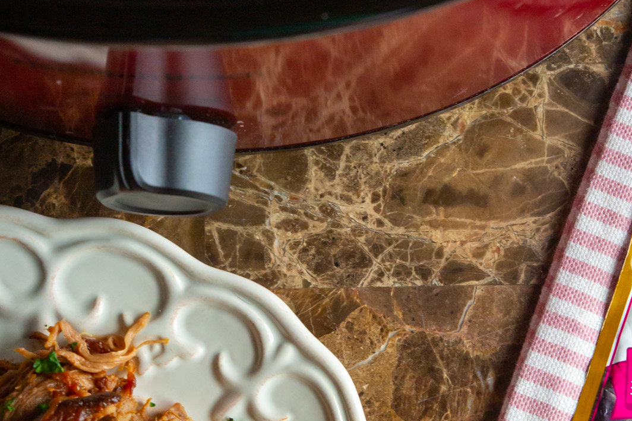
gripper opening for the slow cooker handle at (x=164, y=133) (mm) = 41
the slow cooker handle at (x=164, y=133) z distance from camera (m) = 0.34
